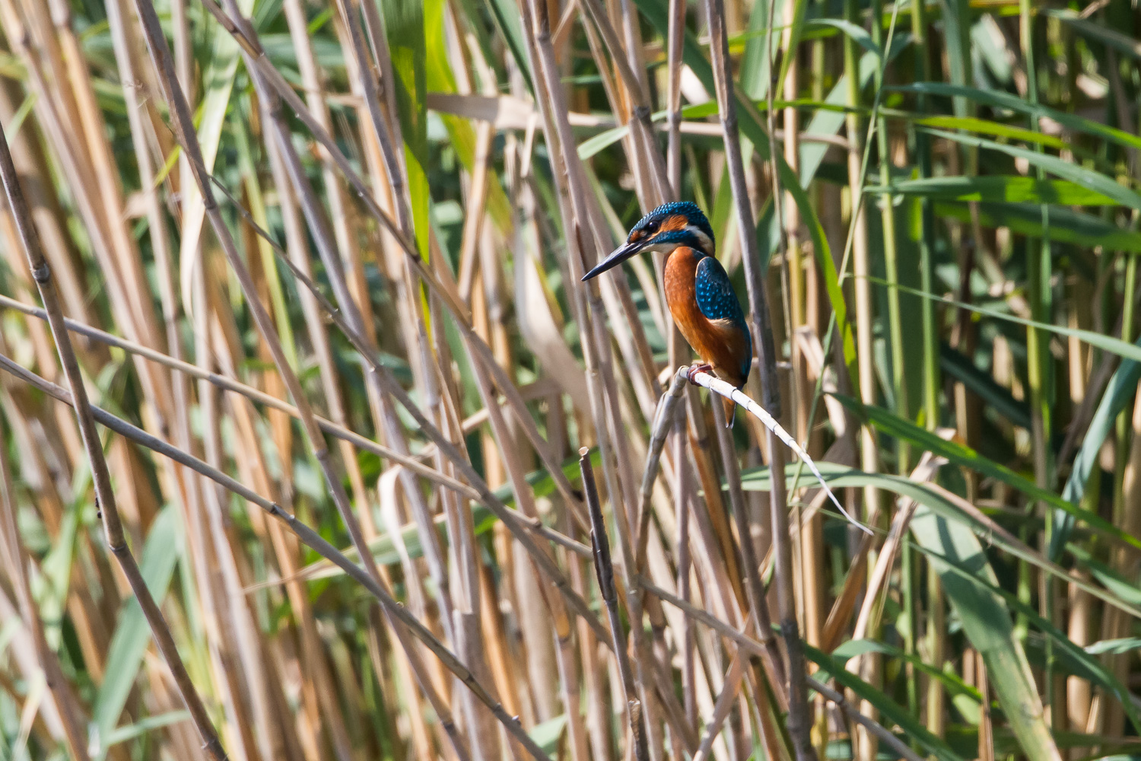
(1) Depth reading at the kingfisher at x=694, y=290, in centimeters?
Solution: 67.4 centimetres
